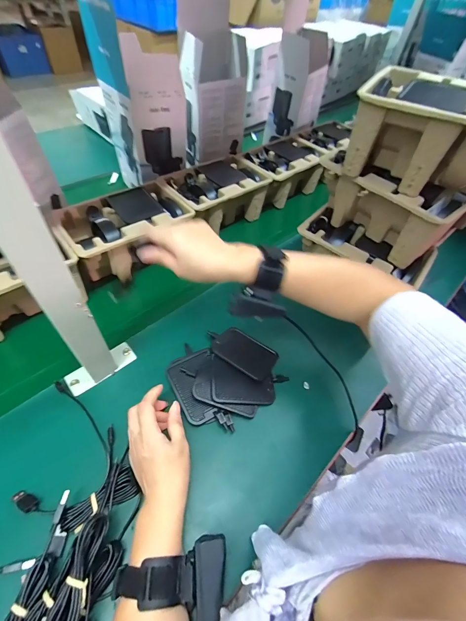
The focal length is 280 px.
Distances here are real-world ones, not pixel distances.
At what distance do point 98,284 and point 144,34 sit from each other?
1.974 meters

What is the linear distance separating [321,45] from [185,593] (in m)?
1.212

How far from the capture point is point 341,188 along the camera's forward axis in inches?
19.30

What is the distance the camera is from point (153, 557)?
0.272 meters

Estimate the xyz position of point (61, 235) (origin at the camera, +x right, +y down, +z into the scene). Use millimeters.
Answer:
(-283, -124, 469)

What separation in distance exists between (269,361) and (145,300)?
311mm

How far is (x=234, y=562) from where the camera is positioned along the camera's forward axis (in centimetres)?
31.3

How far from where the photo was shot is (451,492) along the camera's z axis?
18.4cm

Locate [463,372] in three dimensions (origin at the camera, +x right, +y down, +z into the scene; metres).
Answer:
(0.173, 0.047, 0.214)

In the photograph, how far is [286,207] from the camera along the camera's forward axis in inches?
31.03

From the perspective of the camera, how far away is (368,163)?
1.561 feet

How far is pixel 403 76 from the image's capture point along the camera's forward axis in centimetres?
41.9

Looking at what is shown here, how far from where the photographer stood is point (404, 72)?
41.7cm

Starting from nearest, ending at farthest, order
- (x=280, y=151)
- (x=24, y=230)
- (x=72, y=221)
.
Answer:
(x=24, y=230)
(x=72, y=221)
(x=280, y=151)

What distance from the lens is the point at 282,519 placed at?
35.9cm

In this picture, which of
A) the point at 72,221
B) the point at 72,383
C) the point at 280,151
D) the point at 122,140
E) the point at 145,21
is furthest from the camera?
the point at 145,21

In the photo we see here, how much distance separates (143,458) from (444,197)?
0.564 m

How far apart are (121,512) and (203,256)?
0.319 metres

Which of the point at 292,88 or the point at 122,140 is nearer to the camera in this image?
the point at 122,140

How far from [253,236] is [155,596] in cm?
67.7

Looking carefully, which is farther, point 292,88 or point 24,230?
point 292,88

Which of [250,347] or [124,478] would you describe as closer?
[124,478]

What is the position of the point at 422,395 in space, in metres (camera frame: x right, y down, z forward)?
(0.158, 0.071, 0.237)
